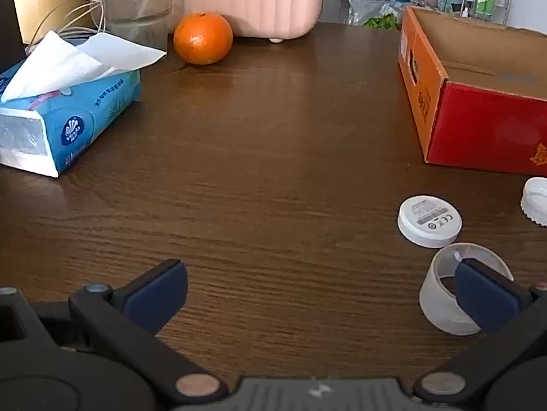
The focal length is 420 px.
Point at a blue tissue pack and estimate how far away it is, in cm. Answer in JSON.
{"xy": [55, 116], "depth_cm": 24.7}
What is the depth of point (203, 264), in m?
0.220
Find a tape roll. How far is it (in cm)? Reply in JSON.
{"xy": [437, 308], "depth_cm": 19.4}
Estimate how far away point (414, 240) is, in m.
0.248
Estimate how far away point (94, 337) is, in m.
0.073
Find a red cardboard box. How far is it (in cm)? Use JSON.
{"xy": [521, 133], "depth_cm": 29.4}
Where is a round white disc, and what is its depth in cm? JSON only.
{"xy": [429, 220], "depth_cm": 25.2}
